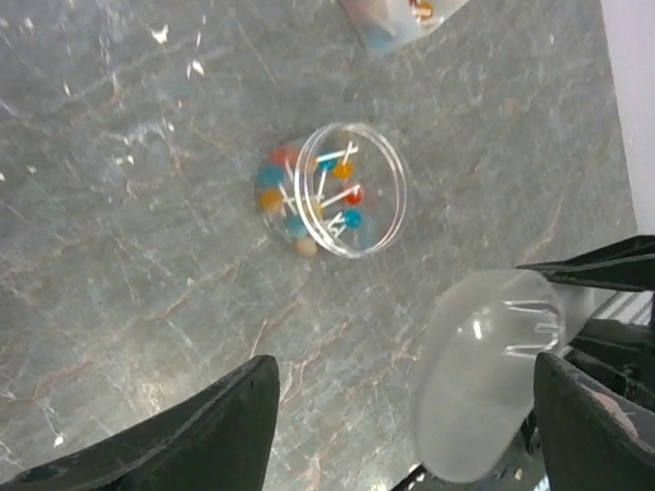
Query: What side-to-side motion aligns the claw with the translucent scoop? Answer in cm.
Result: right by 4 centimetres
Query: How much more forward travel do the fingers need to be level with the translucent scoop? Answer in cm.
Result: 5 centimetres
